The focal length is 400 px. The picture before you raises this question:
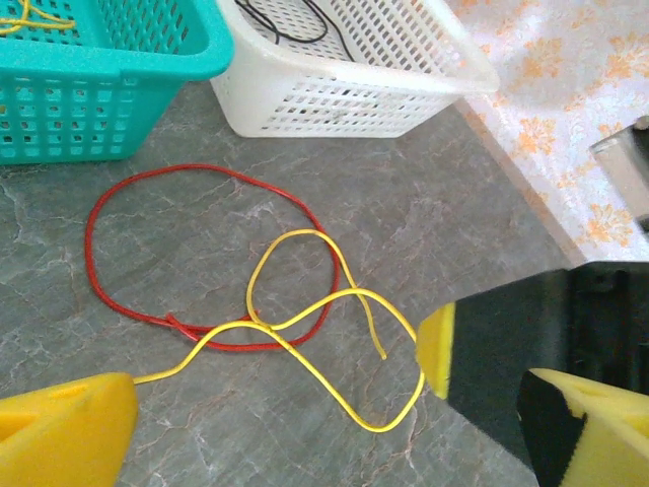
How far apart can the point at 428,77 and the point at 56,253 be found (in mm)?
266

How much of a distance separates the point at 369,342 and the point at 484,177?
29.4cm

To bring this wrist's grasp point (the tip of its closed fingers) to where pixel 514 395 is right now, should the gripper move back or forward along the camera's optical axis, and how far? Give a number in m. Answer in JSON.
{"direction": "forward", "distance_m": 0.028}

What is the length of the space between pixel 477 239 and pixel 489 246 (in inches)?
0.62

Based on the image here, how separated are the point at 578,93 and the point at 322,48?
31.3cm

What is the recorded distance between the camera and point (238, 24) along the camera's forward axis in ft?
0.71

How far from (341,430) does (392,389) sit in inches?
1.94

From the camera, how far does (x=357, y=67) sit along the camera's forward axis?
249mm

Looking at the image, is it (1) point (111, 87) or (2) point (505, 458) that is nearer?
(1) point (111, 87)

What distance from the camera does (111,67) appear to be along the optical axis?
16.2cm

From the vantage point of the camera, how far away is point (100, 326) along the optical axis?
0.21 m

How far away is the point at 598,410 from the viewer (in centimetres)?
6.9

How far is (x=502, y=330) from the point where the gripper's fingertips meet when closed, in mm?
67

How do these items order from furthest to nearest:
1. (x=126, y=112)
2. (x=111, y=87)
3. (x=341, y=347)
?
(x=341, y=347), (x=126, y=112), (x=111, y=87)

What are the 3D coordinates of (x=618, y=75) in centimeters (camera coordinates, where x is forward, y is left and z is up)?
(44.5, -33.6, 19.0)

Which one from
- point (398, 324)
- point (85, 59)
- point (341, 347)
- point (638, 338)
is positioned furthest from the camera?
point (398, 324)

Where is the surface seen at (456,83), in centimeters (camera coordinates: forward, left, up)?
(30.9, -10.7, 12.5)

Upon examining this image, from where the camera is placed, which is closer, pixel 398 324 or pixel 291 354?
pixel 291 354

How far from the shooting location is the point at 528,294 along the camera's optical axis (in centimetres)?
12.3

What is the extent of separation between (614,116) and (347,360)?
0.44 metres

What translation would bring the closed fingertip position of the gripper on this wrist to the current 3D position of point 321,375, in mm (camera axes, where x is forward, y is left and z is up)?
(154, 0, -47)

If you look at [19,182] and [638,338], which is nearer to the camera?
[638,338]

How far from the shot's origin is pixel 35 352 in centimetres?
19.0

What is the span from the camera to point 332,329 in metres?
0.27

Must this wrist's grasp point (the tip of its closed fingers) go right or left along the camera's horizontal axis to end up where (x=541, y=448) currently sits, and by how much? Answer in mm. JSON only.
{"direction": "right", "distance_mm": 46}

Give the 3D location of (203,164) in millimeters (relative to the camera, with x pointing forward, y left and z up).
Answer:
(288, 84, 57)

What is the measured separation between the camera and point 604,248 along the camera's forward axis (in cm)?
48.9
